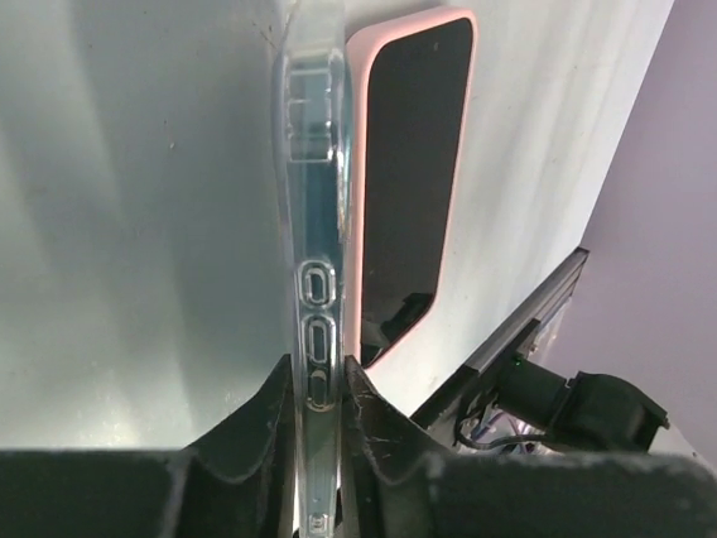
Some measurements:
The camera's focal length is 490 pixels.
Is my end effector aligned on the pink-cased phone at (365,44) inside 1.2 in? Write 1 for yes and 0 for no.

0

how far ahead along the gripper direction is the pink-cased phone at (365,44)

It's 0.076 m.

